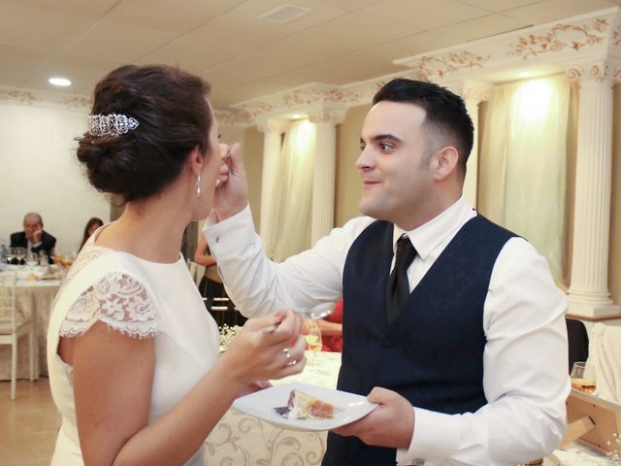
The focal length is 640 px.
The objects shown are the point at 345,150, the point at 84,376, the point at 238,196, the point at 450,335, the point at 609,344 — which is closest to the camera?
the point at 84,376

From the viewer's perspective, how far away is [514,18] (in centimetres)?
504

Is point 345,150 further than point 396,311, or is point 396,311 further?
point 345,150

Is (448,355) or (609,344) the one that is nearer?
(448,355)

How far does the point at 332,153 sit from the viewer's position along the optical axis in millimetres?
8453

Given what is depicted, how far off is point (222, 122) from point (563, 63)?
6376 millimetres

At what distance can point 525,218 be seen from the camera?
231 inches

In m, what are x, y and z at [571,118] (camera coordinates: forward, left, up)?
(5.59, -2.29, 1.00)

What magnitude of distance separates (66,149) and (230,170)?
350 inches

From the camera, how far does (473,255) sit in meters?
1.48

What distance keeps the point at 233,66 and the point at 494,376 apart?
6.21m

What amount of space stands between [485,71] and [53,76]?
17.8ft

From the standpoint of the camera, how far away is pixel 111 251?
133 centimetres

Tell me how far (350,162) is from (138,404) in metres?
7.40

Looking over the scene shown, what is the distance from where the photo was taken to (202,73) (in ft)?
24.5

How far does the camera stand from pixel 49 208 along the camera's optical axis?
31.8 ft

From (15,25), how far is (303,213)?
4.39 meters

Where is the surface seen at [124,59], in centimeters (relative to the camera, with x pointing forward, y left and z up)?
(699, 204, 190)

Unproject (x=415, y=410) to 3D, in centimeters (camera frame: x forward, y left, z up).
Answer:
(135, -22, -37)

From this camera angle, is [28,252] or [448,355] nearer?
[448,355]

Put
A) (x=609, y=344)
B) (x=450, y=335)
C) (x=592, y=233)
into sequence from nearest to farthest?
(x=450, y=335) → (x=609, y=344) → (x=592, y=233)

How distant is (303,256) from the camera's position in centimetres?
192

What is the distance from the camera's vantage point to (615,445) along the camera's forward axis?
169cm
